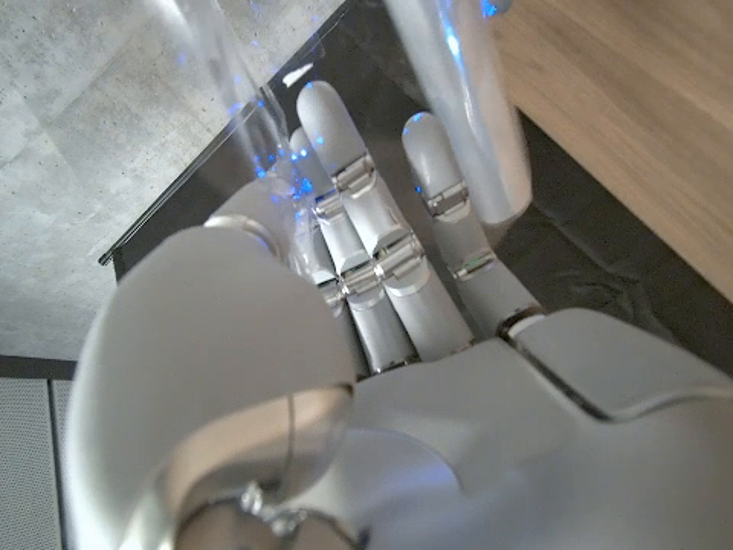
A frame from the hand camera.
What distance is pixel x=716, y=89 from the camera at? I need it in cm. about 30.1 cm
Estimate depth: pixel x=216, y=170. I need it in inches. about 32.5 in
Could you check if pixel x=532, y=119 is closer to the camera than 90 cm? yep
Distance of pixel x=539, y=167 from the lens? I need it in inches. about 20.6 in
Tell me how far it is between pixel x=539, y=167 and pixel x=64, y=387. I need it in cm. about 166.0 cm
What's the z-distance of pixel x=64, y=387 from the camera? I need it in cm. about 121.9 cm
